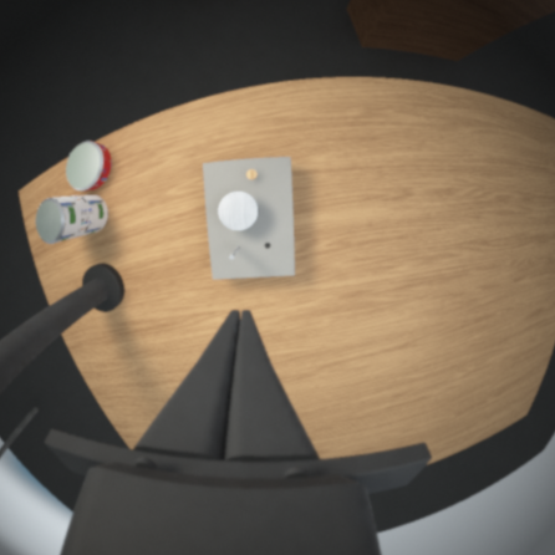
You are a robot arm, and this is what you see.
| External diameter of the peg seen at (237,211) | 0.049 metres |
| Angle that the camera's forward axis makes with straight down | 16 degrees |
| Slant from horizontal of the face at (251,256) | 0 degrees |
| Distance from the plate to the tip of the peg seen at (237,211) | 0.029 metres |
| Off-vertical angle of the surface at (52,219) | 90 degrees |
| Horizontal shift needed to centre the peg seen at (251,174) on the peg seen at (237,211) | 0.051 metres |
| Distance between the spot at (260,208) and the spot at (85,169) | 0.300 metres |
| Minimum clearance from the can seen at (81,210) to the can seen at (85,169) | 0.009 metres |
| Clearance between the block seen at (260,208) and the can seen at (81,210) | 0.186 metres |
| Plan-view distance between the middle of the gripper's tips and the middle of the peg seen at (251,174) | 0.095 metres |
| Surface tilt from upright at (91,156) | 89 degrees |
